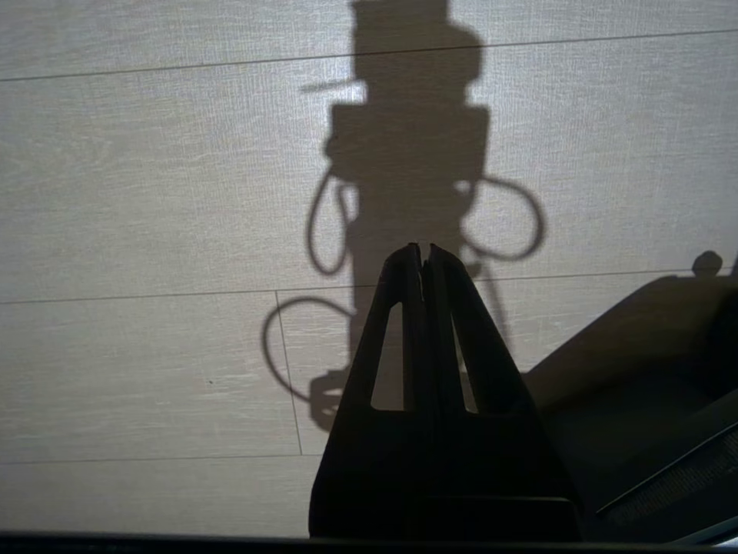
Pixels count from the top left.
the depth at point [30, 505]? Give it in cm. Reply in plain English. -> The z-distance from the camera to point [30, 505] is 58.7 centimetres.
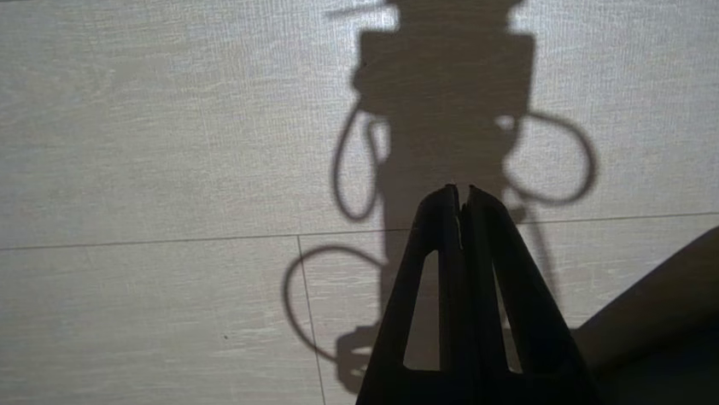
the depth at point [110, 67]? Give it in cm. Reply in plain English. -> The z-distance from the camera to point [110, 67] is 44.0 centimetres.
